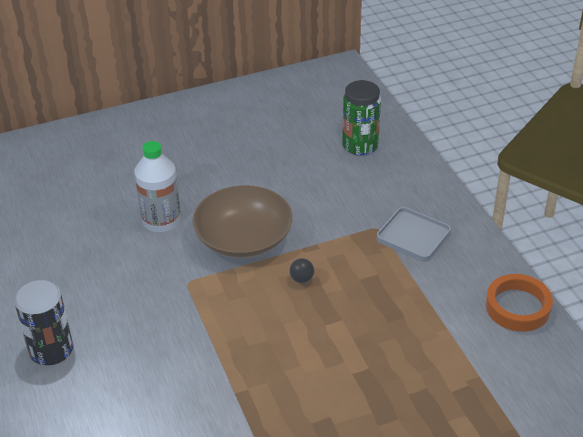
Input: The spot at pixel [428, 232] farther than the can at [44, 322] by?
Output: 0.26 metres.
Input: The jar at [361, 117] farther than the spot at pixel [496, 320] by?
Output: 0.25 metres.
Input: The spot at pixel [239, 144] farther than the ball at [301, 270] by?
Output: 0.29 metres.
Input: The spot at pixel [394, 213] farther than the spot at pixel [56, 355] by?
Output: 0.23 metres.
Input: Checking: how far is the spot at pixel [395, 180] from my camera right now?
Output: 1.84 metres.
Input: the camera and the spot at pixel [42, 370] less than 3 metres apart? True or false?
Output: True.
